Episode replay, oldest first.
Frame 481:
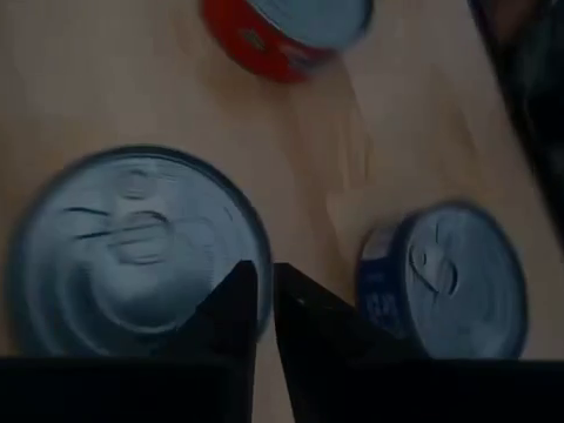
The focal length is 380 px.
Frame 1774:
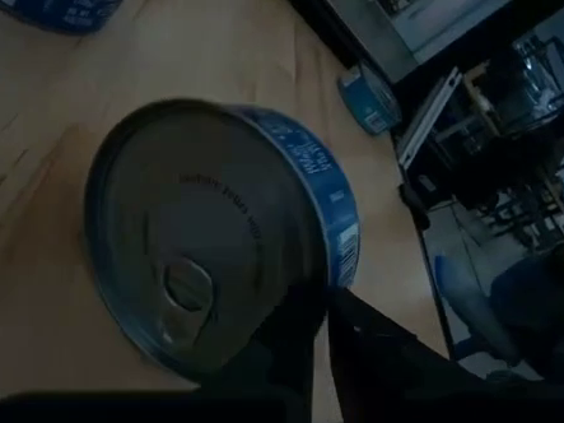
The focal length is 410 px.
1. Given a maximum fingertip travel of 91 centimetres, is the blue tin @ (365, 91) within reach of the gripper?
yes
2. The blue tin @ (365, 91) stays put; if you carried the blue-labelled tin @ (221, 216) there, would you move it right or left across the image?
right
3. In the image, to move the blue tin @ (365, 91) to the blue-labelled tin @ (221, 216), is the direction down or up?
down
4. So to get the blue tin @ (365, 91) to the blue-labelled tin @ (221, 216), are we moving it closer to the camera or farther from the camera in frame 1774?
closer
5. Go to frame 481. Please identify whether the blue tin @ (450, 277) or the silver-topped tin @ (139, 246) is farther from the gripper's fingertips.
blue tin
